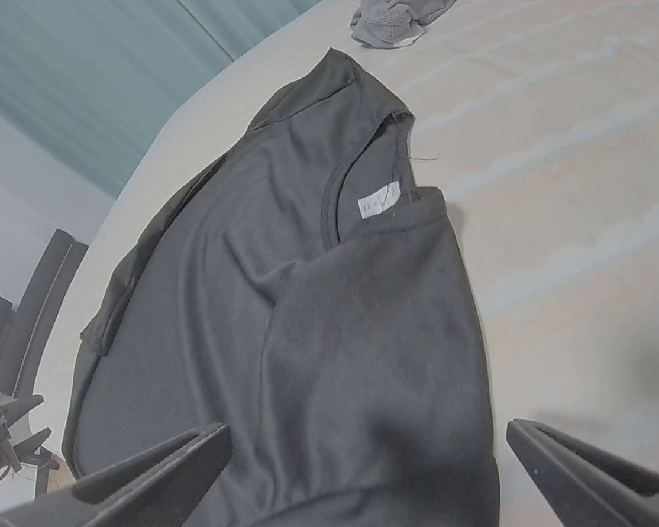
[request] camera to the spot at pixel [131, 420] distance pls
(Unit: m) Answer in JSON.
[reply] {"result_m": 0.256}
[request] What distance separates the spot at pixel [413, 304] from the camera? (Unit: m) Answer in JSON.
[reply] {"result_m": 0.153}
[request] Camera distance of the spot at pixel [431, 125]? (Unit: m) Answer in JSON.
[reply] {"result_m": 0.219}
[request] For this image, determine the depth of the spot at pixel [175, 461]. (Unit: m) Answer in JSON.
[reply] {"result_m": 0.065}
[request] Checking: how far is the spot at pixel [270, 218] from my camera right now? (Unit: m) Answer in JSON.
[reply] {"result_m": 0.271}
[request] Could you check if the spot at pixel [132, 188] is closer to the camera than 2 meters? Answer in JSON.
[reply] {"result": true}
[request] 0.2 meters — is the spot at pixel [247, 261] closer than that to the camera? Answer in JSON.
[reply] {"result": false}
